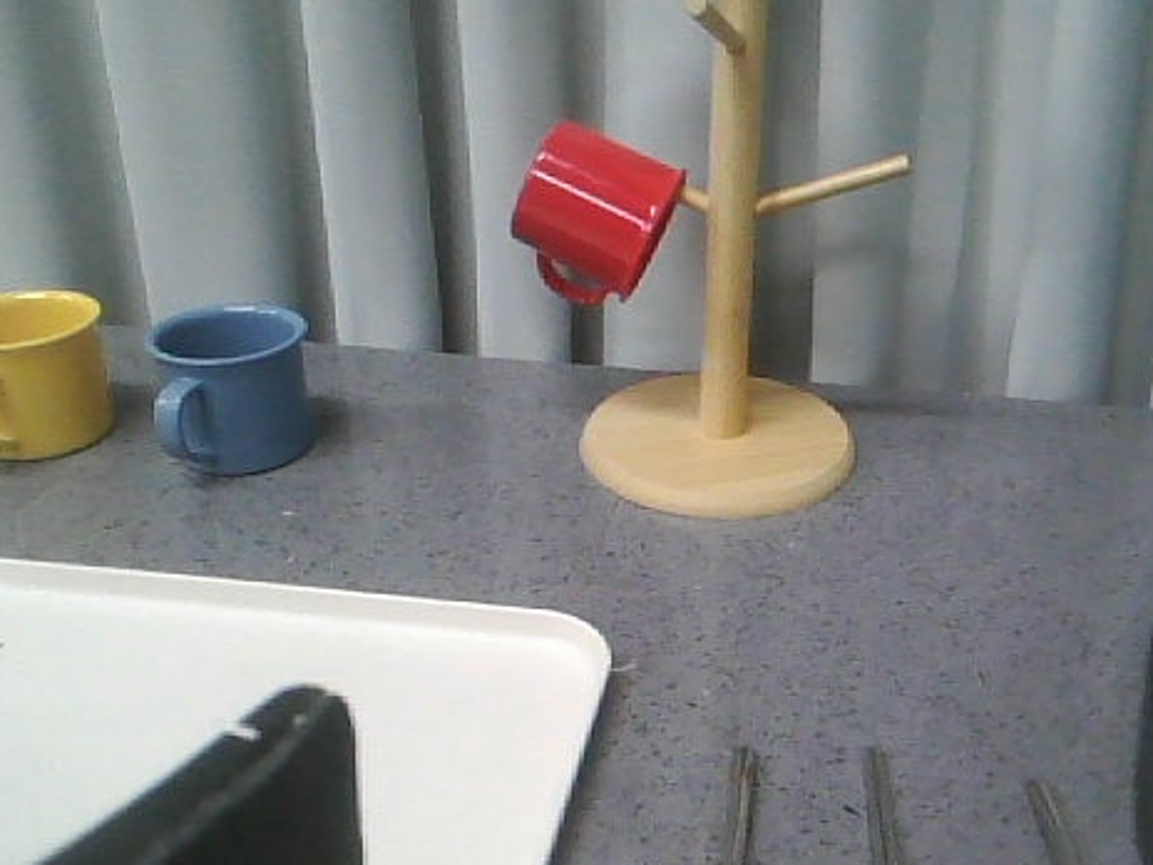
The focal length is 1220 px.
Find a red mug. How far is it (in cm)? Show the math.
Pixel: (595, 207)
Edges: (522, 188), (654, 247)
Span in the image = √((654 - 522)² + (247 - 188)²) = 145 px
True span ≈ 7.0 cm
Depth = focal length × true span / span in the image = 1220 × 7.0 / 145 = 58.9 cm
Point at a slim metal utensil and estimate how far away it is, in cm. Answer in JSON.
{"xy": [744, 766], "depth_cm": 45.5}
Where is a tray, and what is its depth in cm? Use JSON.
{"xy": [85, 674], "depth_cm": 48.2}
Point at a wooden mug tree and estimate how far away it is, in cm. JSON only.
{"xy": [721, 443], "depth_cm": 65.6}
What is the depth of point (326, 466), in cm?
63.7
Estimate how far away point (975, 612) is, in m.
0.55
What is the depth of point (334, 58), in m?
0.71
